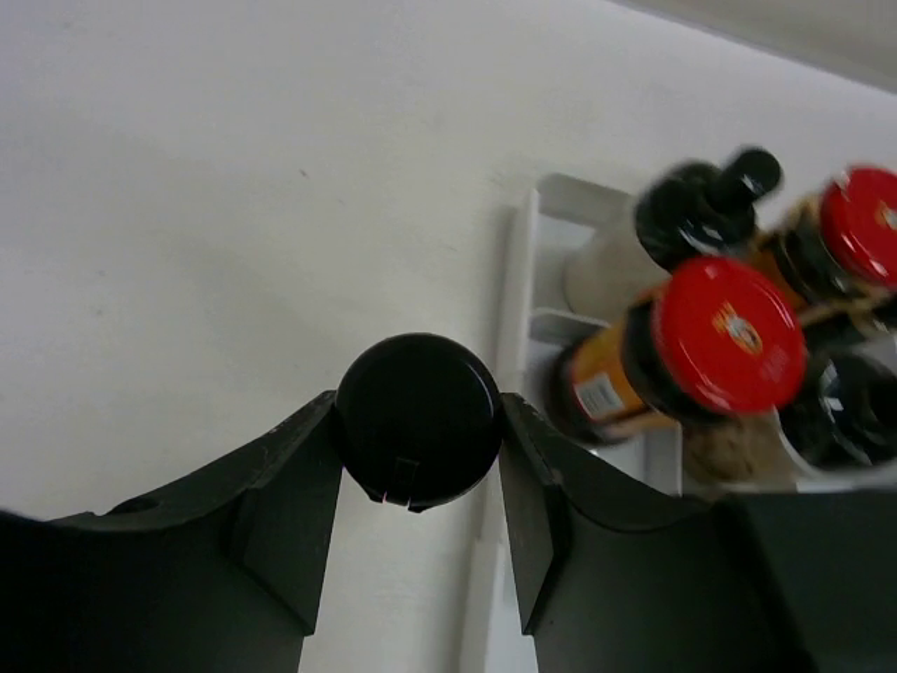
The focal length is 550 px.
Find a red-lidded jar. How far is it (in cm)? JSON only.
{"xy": [708, 351], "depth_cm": 21.1}
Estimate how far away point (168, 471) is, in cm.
28.5
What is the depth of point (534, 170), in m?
0.394
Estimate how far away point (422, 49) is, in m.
0.406
